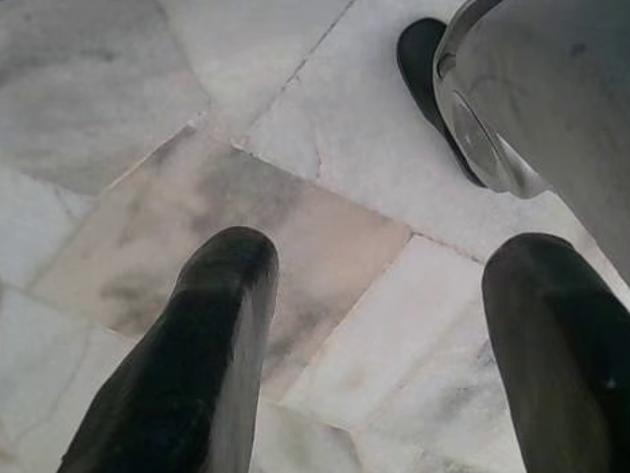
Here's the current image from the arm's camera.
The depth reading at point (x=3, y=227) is sixty-six centimetres.
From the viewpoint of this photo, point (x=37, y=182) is sixty-three centimetres away.
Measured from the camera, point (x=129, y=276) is sixty-seven centimetres away.
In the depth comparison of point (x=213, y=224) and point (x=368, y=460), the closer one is point (x=213, y=224).
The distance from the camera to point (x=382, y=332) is sixty-six centimetres.
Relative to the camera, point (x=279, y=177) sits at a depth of sixty-one centimetres.
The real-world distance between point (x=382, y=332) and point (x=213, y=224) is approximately twenty-four centimetres.
